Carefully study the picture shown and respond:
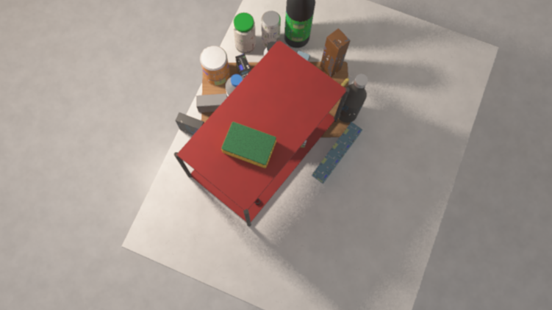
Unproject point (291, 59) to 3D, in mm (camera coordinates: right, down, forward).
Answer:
(38, -232, 1256)

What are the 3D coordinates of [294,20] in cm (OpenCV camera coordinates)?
(4.9, -35.6, 136.7)

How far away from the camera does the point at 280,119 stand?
1.215 m

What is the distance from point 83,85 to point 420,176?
147.5 cm

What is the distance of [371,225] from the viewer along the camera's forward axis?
1377 mm

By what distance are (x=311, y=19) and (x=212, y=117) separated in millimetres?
404

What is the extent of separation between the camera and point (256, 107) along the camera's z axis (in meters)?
1.222

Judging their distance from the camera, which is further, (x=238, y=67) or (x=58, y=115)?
(x=58, y=115)

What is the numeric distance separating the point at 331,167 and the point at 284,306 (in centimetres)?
38.0

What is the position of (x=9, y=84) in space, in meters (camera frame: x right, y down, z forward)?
(-1.139, -0.304, 2.172)

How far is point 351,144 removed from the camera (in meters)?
1.396

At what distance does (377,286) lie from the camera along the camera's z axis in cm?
133.6

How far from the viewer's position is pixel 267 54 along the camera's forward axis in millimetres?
1259

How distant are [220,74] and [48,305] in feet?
3.899

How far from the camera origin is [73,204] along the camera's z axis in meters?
2.041

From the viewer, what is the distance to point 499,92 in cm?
220.2

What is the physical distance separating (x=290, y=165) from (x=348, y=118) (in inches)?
8.00

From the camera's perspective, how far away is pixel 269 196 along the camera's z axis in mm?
1379

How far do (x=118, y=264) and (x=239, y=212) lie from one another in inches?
33.35
